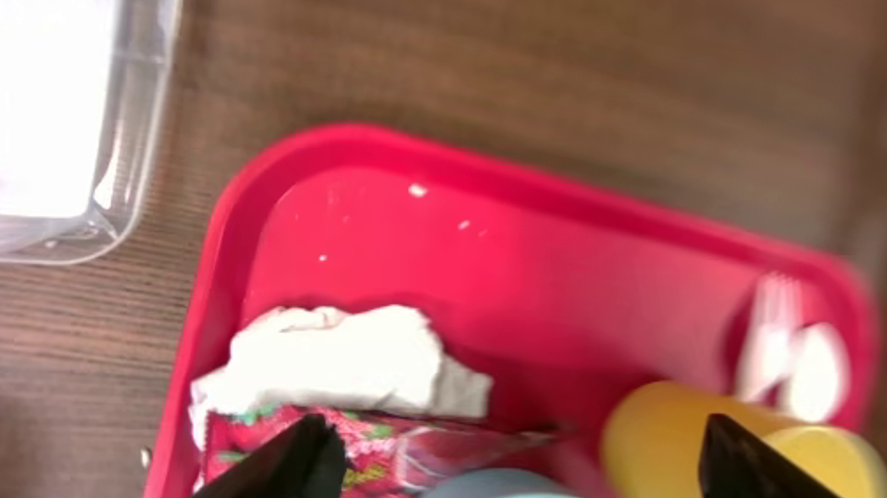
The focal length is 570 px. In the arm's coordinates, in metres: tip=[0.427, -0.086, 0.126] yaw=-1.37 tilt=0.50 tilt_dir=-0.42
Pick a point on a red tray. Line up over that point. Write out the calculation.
Red tray: at (578, 285)
Where the gripper would land: (419, 313)
Offset right in the picture: about 0.069 m
Offset up in the picture: about 0.006 m
Picture right, in the arm's axes = (cos(yaw), sin(yaw)) = (cos(-1.37), sin(-1.37)) = (0.199, -0.980)
Picture up, in the arm's axes = (-sin(yaw), cos(yaw)) = (0.980, 0.199)
Move = offset right * picture right + offset up * picture up = 0.069 * (0.199, -0.980) + 0.006 * (0.980, 0.199) = (0.020, -0.066) m
Goal = tip + move = (0.427, -0.086) + (0.020, -0.066) = (0.447, -0.152) m
Length of the move = sqrt(0.020^2 + (-0.066)^2) = 0.069 m
Lined up already (within 0.02 m)? 0.069 >= 0.02, so no
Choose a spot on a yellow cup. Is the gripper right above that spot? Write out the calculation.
Yellow cup: at (655, 424)
Where the gripper would land: (419, 313)
Offset right in the picture: about 0.086 m
Offset up in the picture: about -0.043 m
Picture right, in the arm's axes = (cos(yaw), sin(yaw)) = (cos(-1.37), sin(-1.37)) = (0.199, -0.980)
Picture up, in the arm's axes = (-sin(yaw), cos(yaw)) = (0.980, 0.199)
Move = offset right * picture right + offset up * picture up = 0.086 * (0.199, -0.980) + (-0.043) * (0.980, 0.199) = (-0.025, -0.093) m
Goal = tip + move = (0.427, -0.086) + (-0.025, -0.093) = (0.402, -0.179) m
Length of the move = sqrt((-0.025)^2 + (-0.093)^2) = 0.096 m
Lined up (within 0.02 m)? 0.096 >= 0.02, so no
